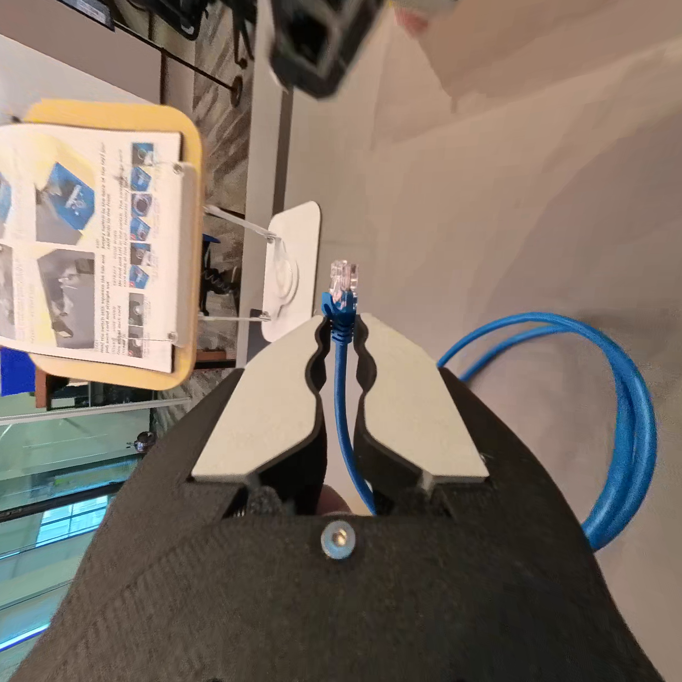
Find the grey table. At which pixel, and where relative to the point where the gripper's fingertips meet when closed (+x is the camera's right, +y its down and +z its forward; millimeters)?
(480, 221), offset (114, -88, 93)

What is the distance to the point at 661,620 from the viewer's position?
0.16m

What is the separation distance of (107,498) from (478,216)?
273.53 inches

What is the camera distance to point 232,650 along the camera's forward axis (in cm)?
3.8

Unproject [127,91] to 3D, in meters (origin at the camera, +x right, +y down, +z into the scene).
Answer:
(-2.805, -3.286, 3.762)

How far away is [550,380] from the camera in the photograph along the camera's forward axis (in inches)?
7.83

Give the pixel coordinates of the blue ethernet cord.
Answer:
[341,369]

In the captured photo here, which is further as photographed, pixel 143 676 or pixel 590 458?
pixel 590 458

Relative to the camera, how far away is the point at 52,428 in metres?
4.45

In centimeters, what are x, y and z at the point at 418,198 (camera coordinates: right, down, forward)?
(7.7, -14.2, 28.3)

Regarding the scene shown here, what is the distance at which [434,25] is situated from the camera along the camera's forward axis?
0.882 feet

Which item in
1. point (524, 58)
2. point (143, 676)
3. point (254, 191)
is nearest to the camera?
point (143, 676)

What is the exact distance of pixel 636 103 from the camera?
0.545 feet

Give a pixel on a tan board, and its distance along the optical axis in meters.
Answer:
(193,286), 0.353 meters

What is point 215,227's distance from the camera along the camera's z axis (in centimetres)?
311.3

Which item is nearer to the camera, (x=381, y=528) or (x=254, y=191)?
(x=381, y=528)

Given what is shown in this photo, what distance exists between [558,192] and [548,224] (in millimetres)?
21

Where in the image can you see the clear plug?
(344, 275)

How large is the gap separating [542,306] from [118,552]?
9.65 inches

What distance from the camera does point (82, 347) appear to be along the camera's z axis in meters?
0.37

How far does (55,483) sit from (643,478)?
6537 millimetres
